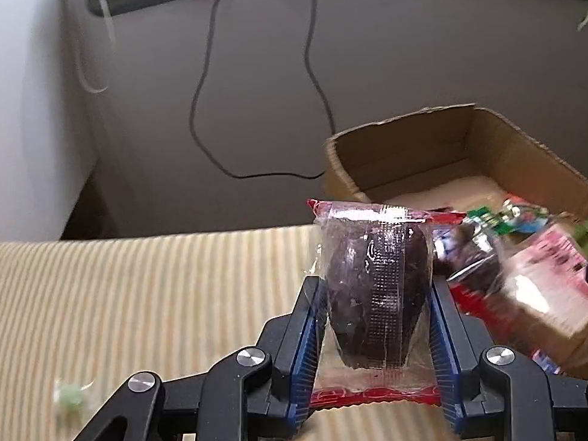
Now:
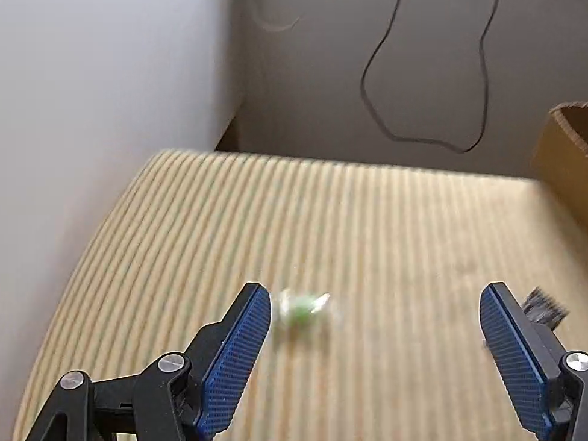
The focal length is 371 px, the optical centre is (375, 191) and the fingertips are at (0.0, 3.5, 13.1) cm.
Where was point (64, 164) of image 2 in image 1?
out of view
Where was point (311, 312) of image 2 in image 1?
[77, 400]
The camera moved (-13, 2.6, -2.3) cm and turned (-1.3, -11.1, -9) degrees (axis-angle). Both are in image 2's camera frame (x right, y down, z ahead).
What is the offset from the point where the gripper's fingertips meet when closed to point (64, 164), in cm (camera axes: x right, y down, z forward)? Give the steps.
Match in image 1: out of view, so can't triangulate
Depth by eye ≈ 19.6 cm
Right of the camera ≈ -22.4 cm
Down from the camera ≈ -1.9 cm
Offset = (right, down, depth) − fingertips = (-22.4, -1.9, 19.6) − (0.0, 3.5, 13.1) = (-22.4, -5.4, 6.5) cm
Between the fingers? no
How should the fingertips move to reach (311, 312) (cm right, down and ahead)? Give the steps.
Match in image 1: (77, 400)
Lens distortion: too large to triangulate
Depth by eye ≈ 20.2 cm
Right of the camera ≈ -3.7 cm
Down from the camera ≈ 7.0 cm
Offset = (right, down, depth) − fingertips = (-3.7, 7.0, 20.2) − (0.0, 3.5, 13.1) = (-3.7, 3.5, 7.1) cm
Between the fingers? no
